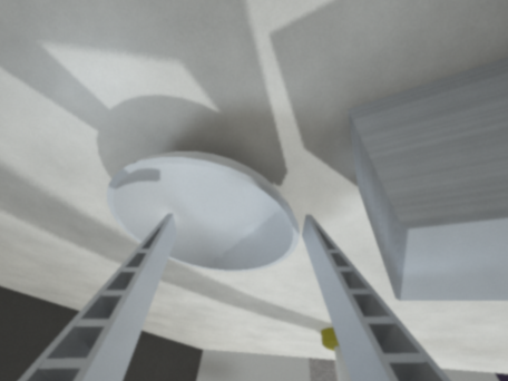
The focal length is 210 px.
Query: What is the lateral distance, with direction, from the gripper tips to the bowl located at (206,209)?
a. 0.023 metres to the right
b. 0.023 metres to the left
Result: b.
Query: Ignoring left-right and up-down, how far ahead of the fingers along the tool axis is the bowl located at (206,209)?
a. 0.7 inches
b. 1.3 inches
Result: b.
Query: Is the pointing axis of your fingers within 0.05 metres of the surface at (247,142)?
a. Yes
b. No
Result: a.
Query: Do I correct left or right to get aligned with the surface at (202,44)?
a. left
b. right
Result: a.
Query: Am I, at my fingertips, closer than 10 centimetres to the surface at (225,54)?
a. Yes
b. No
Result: a.
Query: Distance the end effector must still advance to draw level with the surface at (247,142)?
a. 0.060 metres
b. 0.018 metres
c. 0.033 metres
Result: b.
